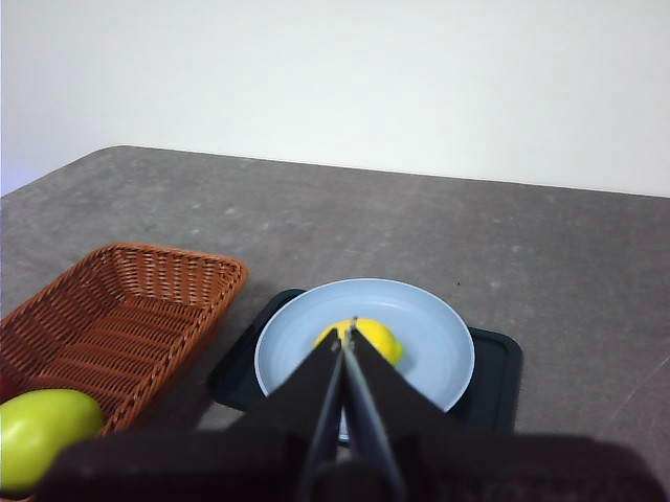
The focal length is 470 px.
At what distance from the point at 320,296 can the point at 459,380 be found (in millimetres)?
167

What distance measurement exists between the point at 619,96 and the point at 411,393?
0.698 metres

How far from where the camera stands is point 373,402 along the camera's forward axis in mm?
88

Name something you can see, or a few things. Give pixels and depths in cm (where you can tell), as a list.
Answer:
- basket (136, 313): 52.2 cm
- lemon (378, 337)
- plate (428, 335): 46.0 cm

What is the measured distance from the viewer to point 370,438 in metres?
0.091

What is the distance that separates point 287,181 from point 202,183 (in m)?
0.150

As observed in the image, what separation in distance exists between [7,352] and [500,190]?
660 mm

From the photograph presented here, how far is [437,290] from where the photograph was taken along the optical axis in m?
0.542

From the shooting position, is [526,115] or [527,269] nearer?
[527,269]

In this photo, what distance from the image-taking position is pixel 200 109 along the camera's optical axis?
0.891m

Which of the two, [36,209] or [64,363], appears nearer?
[64,363]

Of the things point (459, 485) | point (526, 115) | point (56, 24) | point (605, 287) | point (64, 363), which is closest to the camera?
point (459, 485)

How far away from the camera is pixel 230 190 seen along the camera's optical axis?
792 mm

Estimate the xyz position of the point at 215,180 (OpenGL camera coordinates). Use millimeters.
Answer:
(-225, 121, -828)

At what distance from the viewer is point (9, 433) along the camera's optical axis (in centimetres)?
31.4

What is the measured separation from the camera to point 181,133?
3.066 feet

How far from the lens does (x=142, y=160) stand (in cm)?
92.4

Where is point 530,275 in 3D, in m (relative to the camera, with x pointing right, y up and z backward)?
(0.219, -0.031, -0.555)
